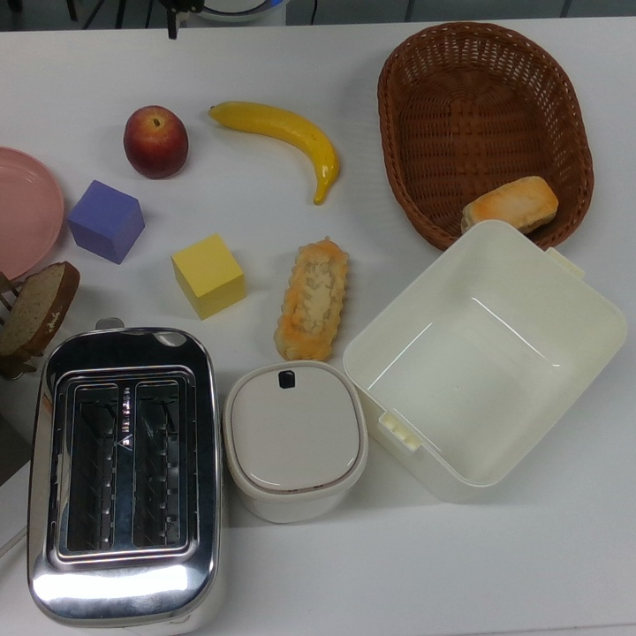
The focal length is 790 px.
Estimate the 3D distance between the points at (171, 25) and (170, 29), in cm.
0.6
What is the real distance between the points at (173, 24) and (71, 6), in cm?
9.3
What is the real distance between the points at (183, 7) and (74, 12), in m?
0.107
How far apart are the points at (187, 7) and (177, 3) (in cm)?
1.0
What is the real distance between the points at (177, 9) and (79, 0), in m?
0.104
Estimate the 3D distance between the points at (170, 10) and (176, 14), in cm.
1.4
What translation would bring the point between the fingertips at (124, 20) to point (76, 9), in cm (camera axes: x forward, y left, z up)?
-1.2, 4.2, 0.6
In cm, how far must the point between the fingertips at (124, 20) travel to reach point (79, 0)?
4.4
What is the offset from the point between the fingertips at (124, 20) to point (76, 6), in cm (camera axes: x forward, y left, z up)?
-1.4, 4.1, 0.8
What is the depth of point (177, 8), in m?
0.702
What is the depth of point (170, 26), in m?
0.728
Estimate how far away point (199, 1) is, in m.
0.692
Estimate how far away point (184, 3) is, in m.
0.704
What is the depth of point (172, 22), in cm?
72.3
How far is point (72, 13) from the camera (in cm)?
73.1
